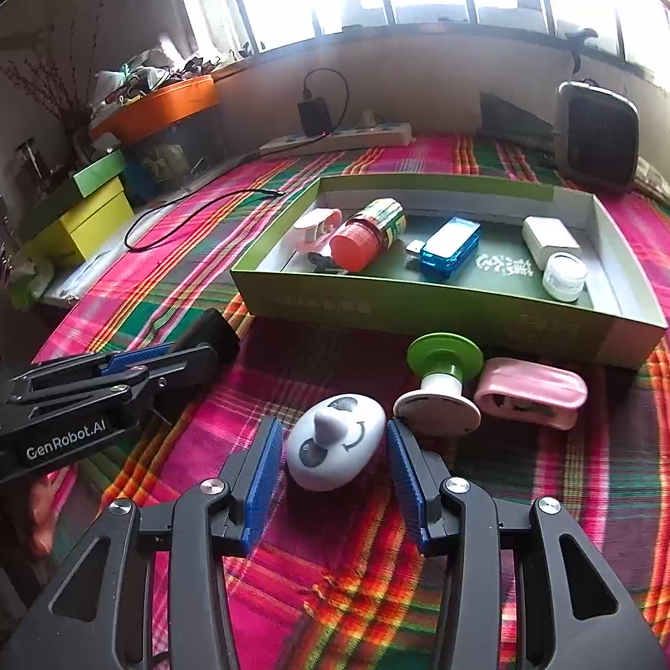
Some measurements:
depth reading for the green-capped spool: 11.4 centimetres.
the white face-shaped toy width across: 4.3 centimetres.
farther from viewpoint the pink case vs the tray: The tray.
